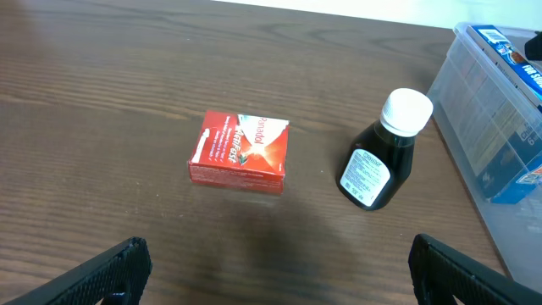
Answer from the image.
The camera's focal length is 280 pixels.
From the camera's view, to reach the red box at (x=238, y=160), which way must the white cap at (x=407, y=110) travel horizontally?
left
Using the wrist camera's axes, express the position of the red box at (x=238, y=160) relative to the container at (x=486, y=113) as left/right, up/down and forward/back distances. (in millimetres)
251 mm to the left, 48 mm down, 38 mm back
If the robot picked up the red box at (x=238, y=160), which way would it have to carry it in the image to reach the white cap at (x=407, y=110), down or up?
up
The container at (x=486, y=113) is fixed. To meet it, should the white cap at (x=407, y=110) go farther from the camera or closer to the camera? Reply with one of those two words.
farther
